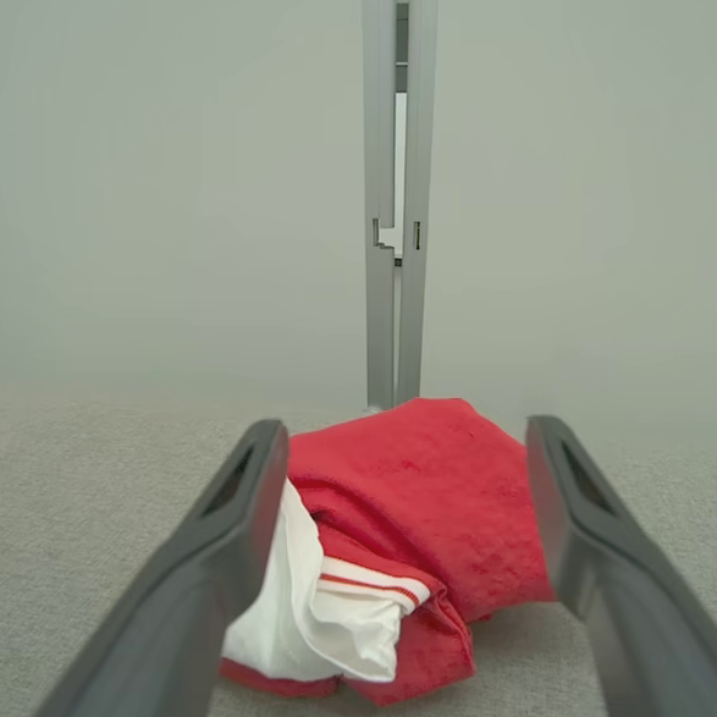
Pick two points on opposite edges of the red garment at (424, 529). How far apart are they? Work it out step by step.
Actual size ≈ 12.0 cm
Edges: (392, 411), (465, 677)
Size in the image = sqrt((465 - 392)^2 + (677 - 411)^2) = 276 px
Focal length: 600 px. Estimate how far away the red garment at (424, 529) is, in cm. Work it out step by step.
Depth = focal length * actual size / size in the image = 600 * 12.0 / 276 = 26.1 cm
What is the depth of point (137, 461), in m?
0.446
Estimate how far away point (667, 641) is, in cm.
6.5
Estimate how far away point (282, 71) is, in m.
0.737
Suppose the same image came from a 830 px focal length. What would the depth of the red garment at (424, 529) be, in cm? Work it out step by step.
Depth = focal length * actual size / size in the image = 830 * 12.0 / 276 = 36.1 cm
